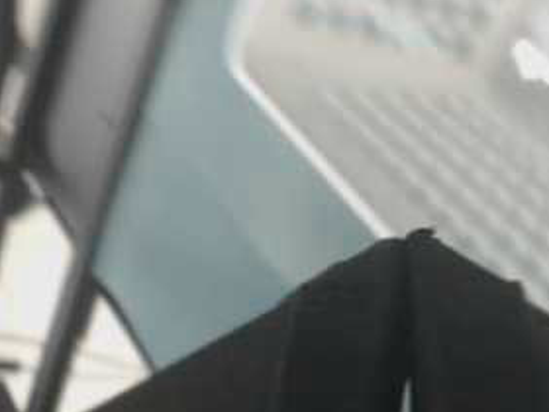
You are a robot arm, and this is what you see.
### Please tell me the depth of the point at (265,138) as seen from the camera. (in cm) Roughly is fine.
66 centimetres.

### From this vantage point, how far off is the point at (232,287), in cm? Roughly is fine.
67 centimetres.

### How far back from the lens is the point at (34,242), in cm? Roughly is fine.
90 centimetres.

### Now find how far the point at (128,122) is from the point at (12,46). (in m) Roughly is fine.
0.82 metres.

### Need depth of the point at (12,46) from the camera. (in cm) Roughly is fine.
155 centimetres.

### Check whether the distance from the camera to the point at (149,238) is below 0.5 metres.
No.

